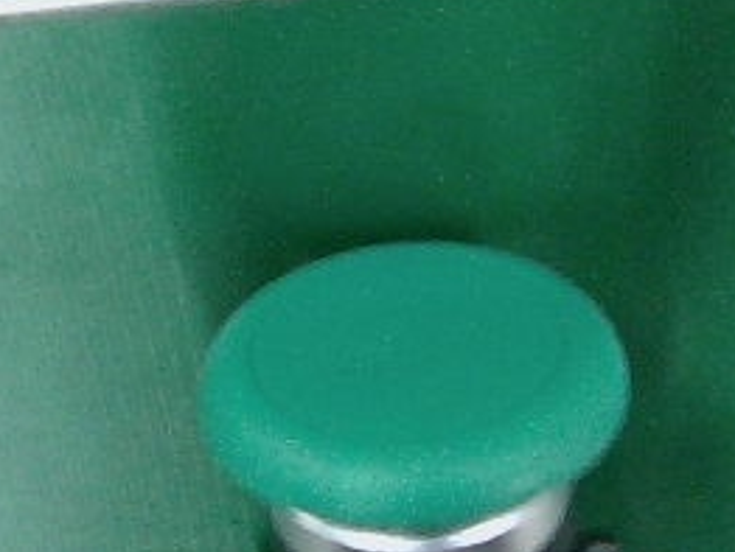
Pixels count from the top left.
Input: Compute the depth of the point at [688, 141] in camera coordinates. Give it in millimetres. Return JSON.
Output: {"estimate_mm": 129}
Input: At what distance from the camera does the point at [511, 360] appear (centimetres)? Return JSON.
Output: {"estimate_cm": 12.4}
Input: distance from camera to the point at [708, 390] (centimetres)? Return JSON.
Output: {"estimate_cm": 14.2}
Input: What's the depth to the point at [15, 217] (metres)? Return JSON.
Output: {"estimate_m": 0.133}
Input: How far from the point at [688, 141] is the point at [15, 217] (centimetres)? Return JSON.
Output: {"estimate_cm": 6.8}
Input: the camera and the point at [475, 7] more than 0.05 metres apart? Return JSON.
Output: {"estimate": true}
